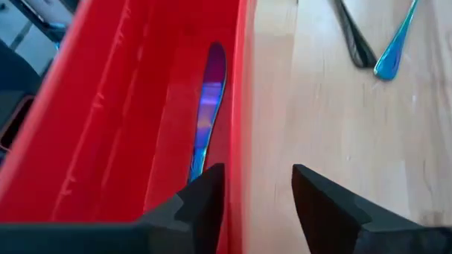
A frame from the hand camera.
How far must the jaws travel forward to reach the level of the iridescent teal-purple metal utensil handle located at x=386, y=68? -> Approx. 117 millimeters
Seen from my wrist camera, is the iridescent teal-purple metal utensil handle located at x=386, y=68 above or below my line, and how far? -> Up: 35 millimeters
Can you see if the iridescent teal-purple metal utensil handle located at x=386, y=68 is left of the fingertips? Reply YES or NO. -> NO
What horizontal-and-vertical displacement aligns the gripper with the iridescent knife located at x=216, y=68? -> Left: 29 millimeters, up: 33 millimeters
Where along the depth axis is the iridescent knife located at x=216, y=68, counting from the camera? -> Approx. 217 millimeters
